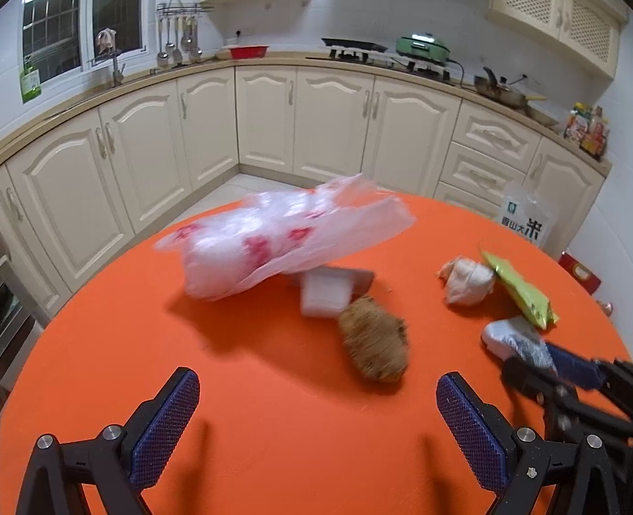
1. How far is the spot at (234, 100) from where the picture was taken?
The camera is 144.9cm from the spot at (234, 100).
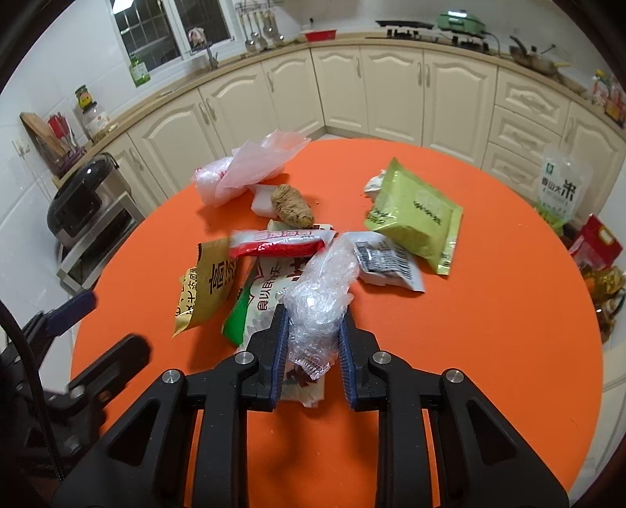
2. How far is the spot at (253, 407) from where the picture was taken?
The camera is 6.6cm from the spot at (253, 407).
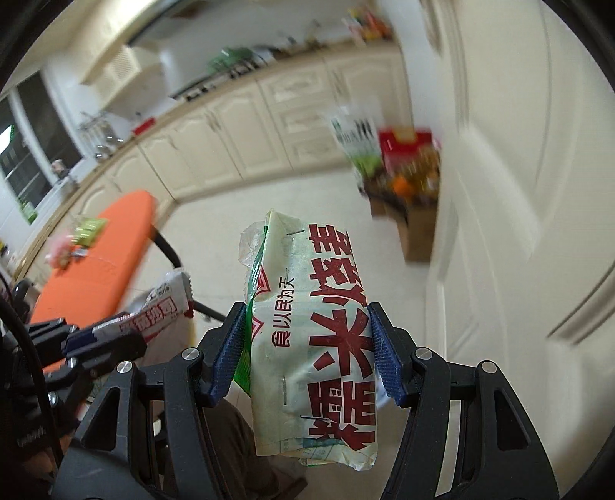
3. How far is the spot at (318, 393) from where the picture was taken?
The camera is 8.8cm from the spot at (318, 393).
